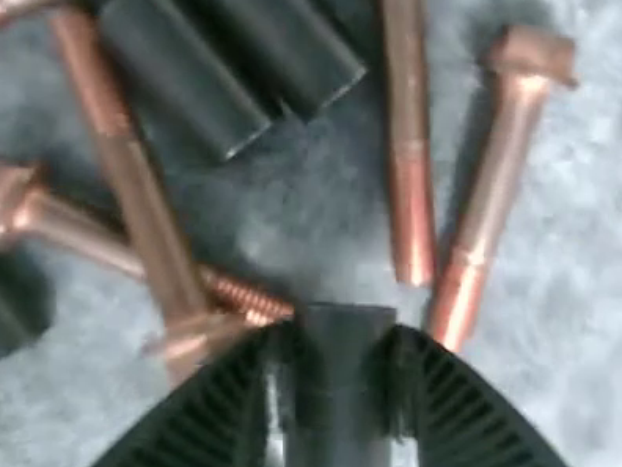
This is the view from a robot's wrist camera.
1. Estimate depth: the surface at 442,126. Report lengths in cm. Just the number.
14.0
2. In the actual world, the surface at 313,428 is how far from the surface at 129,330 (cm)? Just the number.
5.4
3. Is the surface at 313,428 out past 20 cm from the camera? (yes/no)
no
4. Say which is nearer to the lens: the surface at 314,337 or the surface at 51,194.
surface at 314,337
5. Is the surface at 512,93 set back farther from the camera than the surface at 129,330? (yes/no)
no
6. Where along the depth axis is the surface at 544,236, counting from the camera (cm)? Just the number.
14.4
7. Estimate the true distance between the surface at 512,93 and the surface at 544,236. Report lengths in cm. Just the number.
3.2
